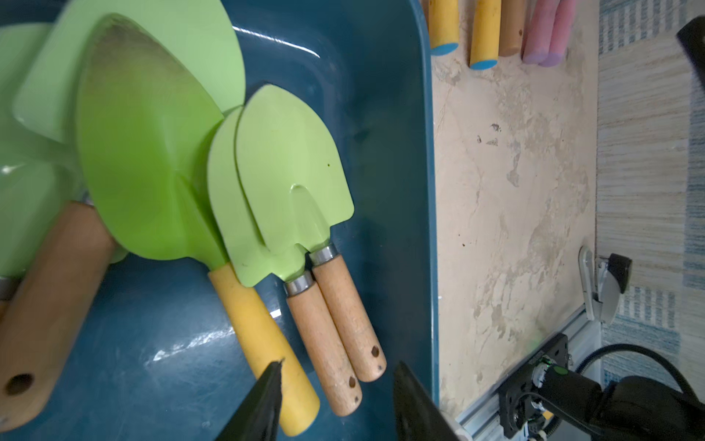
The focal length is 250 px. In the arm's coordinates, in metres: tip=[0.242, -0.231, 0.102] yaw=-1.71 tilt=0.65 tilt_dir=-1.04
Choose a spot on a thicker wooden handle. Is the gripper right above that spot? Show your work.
Thicker wooden handle: pixel (49, 306)
Spot straight below the gripper: (283, 288)
Gap right in the image ≈ -0.098 m
Gap up in the image ≈ 0.017 m (as if seen from straight overhead; perspective puts the point's pixel below the landing spot)
Image right, in the arm's axes = (cos(yaw), sin(yaw)) = (cos(-1.71), sin(-1.71)) = (-0.139, -0.990)
Image up, in the arm's axes = (-sin(yaw), cos(yaw)) = (0.990, -0.139)
Move = gap right × image right + gap up × image up = -0.098 × (-0.139, -0.990) + 0.017 × (0.990, -0.139) = (0.030, 0.095) m
Target = tip + move = (0.242, -0.231) + (0.030, 0.095) = (0.272, -0.136) m
Distance to move = √(0.030² + 0.095²) = 0.100 m
Lined up (within 0.02 m)? 0.100 ≥ 0.02, so no
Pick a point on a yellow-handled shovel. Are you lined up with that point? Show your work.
Yellow-handled shovel: pixel (263, 335)
Spot straight below the gripper: (283, 288)
Gap right in the image ≈ -0.017 m
Gap up in the image ≈ -0.017 m
Image right, in the arm's axes = (cos(yaw), sin(yaw)) = (cos(-1.71), sin(-1.71)) = (-0.139, -0.990)
Image up, in the arm's axes = (-sin(yaw), cos(yaw)) = (0.990, -0.139)
Move = gap right × image right + gap up × image up = -0.017 × (-0.139, -0.990) + (-0.017) × (0.990, -0.139) = (-0.014, 0.019) m
Target = tip + move = (0.242, -0.231) + (-0.014, 0.019) = (0.228, -0.212) m
Distance to move = √((-0.014)² + 0.019²) = 0.024 m
Lined up (within 0.02 m)? 0.024 ≥ 0.02, so no
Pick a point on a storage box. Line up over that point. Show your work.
Storage box: pixel (427, 183)
Spot straight below the gripper: (283, 288)
Gap right in the image ≈ 0.069 m
Gap up in the image ≈ 0.062 m
Image right, in the arm's axes = (cos(yaw), sin(yaw)) = (cos(-1.71), sin(-1.71)) = (-0.139, -0.990)
Image up, in the arm's axes = (-sin(yaw), cos(yaw)) = (0.990, -0.139)
Move = gap right × image right + gap up × image up = 0.069 × (-0.139, -0.990) + 0.062 × (0.990, -0.139) = (0.052, -0.077) m
Target = tip + move = (0.242, -0.231) + (0.052, -0.077) = (0.294, -0.308) m
Distance to move = √(0.052² + (-0.077)²) = 0.093 m
Lined up before the move (within 0.02 m)? 0.093 ≥ 0.02, so no
